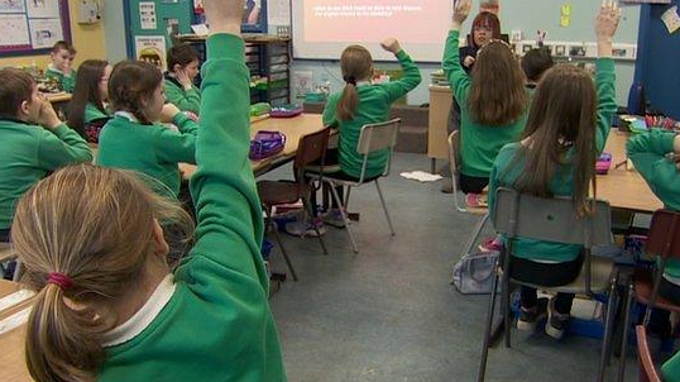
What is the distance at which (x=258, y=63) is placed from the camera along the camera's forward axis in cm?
693

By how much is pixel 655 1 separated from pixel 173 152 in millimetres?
4827

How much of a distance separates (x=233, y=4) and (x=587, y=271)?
1.70 meters

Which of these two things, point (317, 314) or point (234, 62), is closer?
point (234, 62)

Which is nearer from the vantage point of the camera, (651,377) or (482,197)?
(651,377)

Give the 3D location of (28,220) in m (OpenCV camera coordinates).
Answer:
(-0.41, 0.04, 0.86)

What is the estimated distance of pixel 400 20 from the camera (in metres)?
6.53

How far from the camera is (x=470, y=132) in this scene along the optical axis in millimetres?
3378

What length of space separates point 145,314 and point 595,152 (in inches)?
73.7

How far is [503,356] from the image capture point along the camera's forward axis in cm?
269

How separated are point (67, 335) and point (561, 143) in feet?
6.24

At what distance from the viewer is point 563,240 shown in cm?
224

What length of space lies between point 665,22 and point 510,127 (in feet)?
11.2

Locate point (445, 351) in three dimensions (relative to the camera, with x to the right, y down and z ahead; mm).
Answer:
(467, 702, 2738)

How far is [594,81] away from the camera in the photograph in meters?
2.43

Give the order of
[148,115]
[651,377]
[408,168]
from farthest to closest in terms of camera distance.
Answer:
[408,168] → [148,115] → [651,377]

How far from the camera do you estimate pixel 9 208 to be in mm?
2705

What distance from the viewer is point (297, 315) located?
10.1 ft

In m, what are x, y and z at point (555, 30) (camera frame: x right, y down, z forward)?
(2.09, -1.54, 5.97)

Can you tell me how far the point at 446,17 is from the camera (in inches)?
248

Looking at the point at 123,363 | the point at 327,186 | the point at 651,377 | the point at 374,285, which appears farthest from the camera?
the point at 327,186

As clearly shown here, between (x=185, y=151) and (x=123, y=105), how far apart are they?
1.05ft
